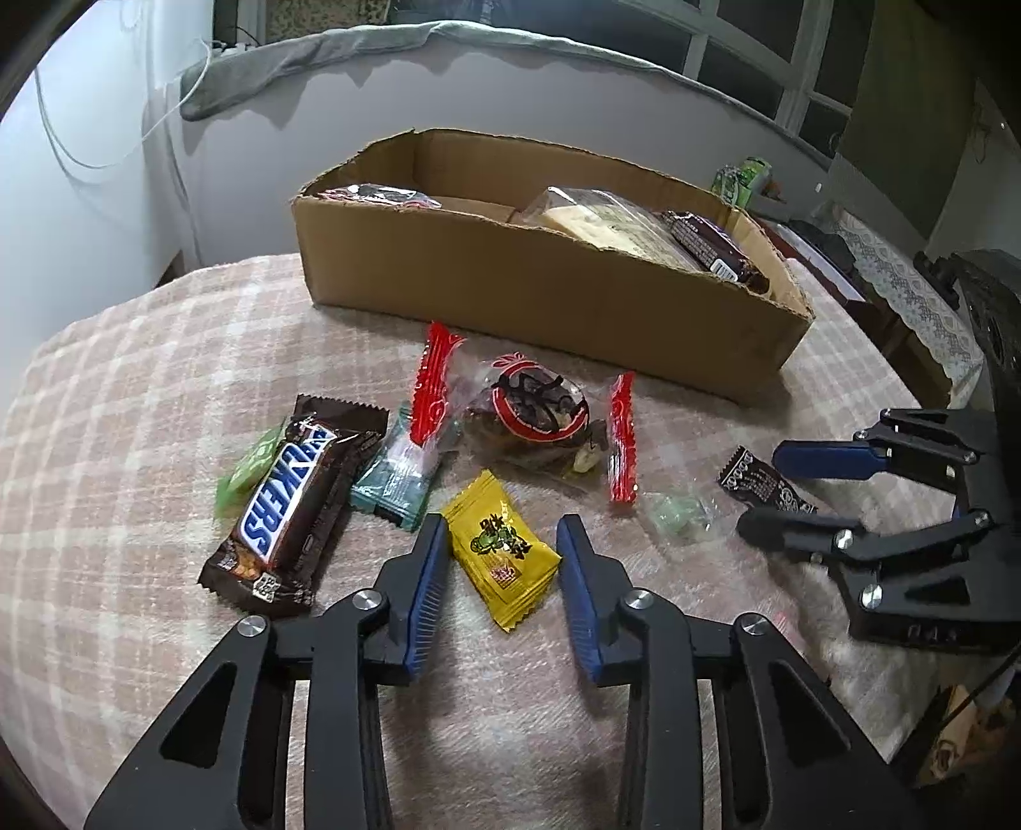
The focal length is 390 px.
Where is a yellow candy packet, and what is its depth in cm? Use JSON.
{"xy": [501, 552], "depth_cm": 11.6}
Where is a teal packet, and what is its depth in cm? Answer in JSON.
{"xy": [395, 475], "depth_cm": 13.2}
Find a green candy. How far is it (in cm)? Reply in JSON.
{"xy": [245, 469], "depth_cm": 11.2}
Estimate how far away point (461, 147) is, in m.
0.25
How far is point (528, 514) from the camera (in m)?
0.14
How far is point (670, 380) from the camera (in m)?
0.18
